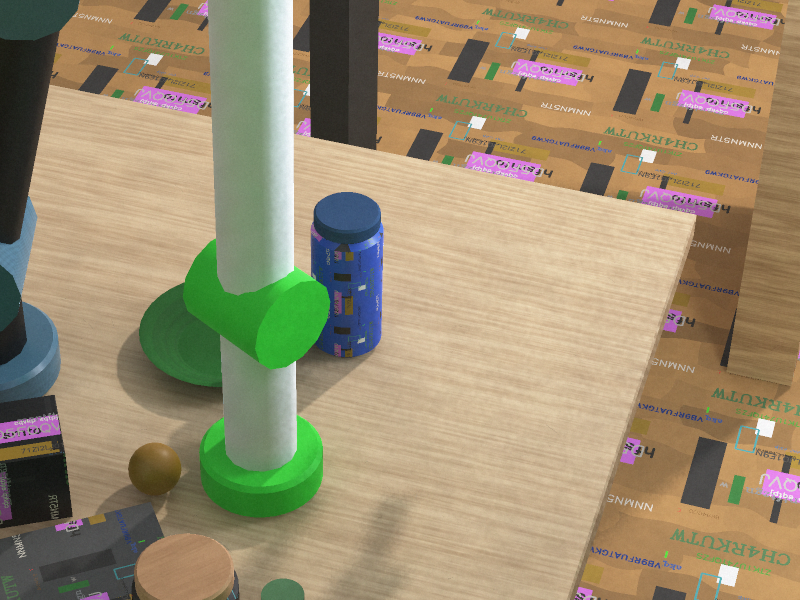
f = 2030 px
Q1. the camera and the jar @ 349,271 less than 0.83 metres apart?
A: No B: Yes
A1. A

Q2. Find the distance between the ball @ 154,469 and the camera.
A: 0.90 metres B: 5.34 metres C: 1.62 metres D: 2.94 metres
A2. C

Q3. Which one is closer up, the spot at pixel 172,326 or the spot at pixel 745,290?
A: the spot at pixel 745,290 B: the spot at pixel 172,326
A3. B

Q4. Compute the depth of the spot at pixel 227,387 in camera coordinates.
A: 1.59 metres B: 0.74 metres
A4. A

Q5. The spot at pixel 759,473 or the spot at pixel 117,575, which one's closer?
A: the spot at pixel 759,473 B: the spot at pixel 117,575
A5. B

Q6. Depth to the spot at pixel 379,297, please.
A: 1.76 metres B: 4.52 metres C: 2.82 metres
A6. A

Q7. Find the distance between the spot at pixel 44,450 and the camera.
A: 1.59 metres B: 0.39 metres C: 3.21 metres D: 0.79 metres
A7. A

